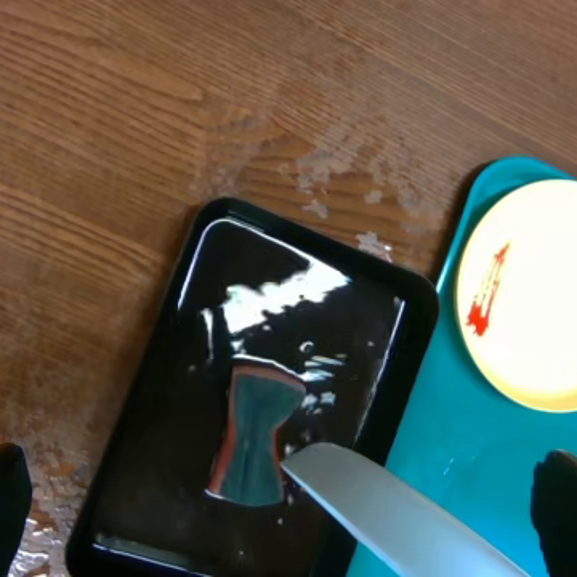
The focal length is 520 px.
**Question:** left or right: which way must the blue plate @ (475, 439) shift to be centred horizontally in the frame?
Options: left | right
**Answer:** left

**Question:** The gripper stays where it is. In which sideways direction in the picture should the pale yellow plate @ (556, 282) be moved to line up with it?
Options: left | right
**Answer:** left

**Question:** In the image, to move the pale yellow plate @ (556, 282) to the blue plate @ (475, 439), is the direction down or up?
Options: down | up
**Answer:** down

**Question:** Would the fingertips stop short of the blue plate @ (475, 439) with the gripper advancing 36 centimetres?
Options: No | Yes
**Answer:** No

